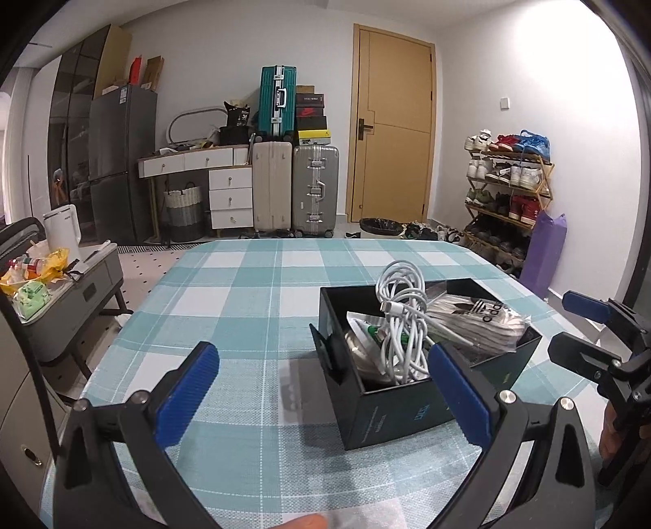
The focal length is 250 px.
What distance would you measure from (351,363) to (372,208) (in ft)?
8.114

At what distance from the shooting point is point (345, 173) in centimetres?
226.9

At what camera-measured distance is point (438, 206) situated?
2.434 meters

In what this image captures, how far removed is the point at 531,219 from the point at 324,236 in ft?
5.000

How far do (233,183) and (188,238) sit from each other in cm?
58.1

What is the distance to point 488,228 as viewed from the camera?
1.511m

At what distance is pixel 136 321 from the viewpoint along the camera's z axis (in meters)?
0.252

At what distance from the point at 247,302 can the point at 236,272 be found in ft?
0.335

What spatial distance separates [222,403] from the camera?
0.579 ft

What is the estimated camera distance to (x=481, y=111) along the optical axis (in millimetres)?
1503

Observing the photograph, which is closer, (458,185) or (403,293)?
(403,293)

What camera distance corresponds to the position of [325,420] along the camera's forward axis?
0.566ft

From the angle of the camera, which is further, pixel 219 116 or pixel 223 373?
pixel 219 116

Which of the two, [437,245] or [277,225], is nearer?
[437,245]

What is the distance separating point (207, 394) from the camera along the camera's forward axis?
18.1cm

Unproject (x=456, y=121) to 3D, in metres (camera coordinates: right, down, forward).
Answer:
(1.290, -1.460, 1.870)

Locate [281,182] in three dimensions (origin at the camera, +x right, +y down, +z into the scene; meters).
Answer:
(-0.319, -0.661, 1.770)

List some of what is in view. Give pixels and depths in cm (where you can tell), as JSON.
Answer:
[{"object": "grey side cabinet", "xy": [65, 293]}, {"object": "shoe rack", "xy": [508, 195], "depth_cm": 131.5}, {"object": "checked table", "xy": [244, 293], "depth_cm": 34.3}, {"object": "black open box", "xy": [390, 409], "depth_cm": 12.8}, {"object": "coiled white cable", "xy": [400, 322]}]
